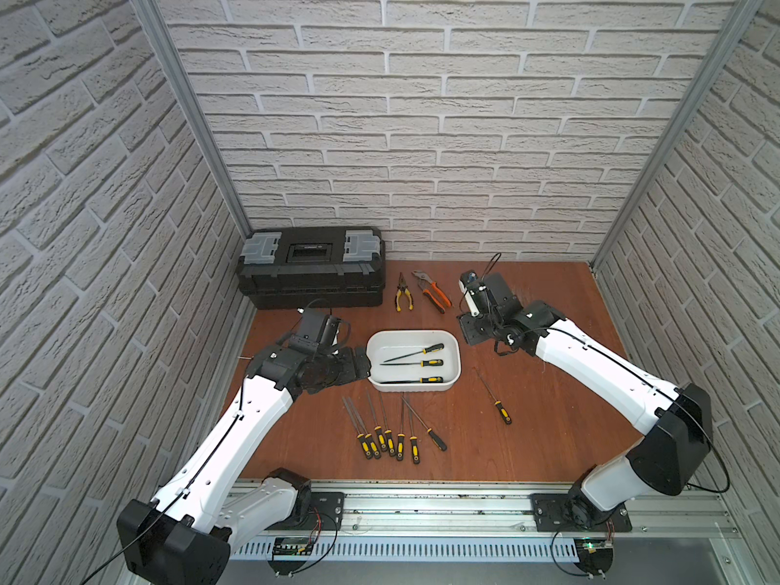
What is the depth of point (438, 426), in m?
0.878
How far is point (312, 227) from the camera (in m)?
1.153
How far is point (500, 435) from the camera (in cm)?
86.3
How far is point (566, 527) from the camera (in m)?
0.738
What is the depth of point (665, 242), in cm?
94.2
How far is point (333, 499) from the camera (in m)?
0.765
